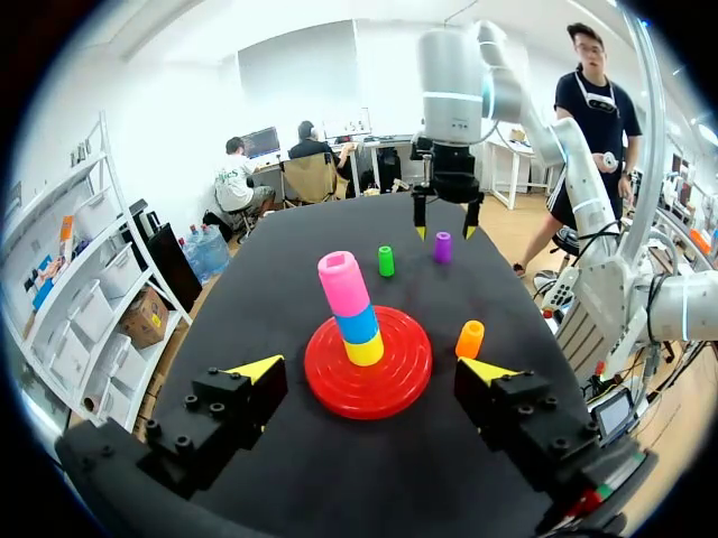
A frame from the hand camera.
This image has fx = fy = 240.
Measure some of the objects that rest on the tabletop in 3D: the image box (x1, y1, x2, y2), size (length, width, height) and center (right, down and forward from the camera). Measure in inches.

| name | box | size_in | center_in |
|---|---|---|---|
| orange cylinder | [455, 321, 485, 360] | [1.2, 1.0, 2.1] | [5.5, 3.8, 10.7] |

